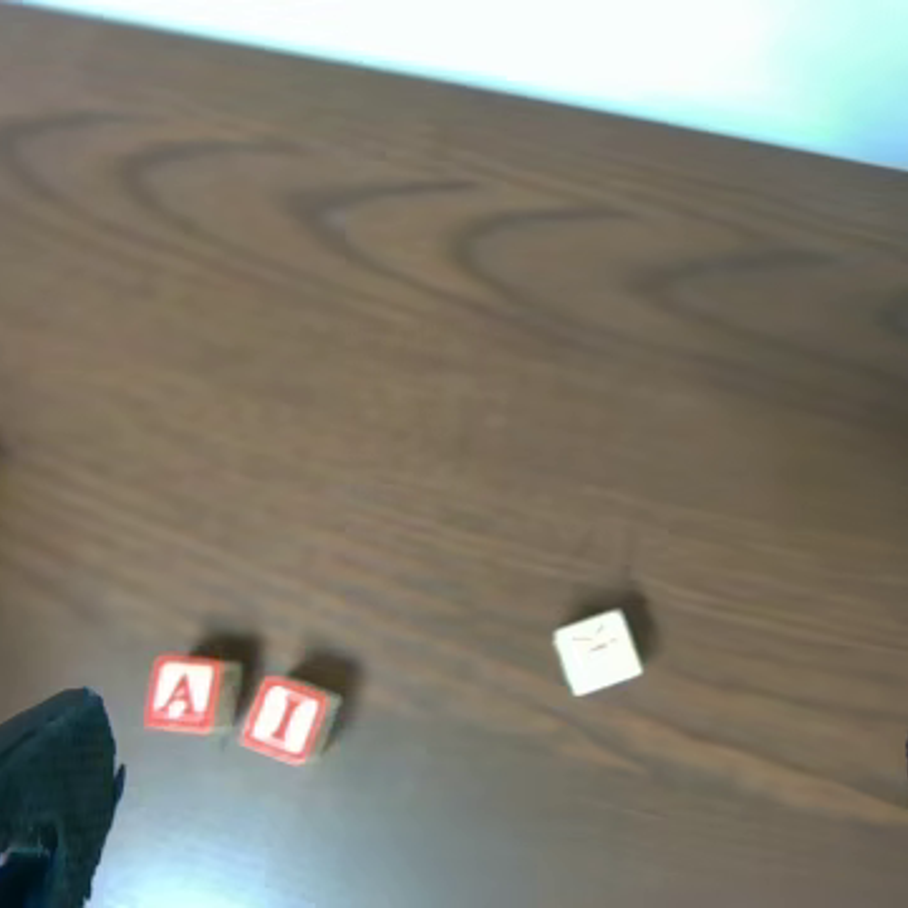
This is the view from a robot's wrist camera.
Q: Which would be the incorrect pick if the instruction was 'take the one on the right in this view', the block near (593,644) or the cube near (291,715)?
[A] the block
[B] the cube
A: B
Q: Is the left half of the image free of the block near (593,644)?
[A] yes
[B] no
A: A
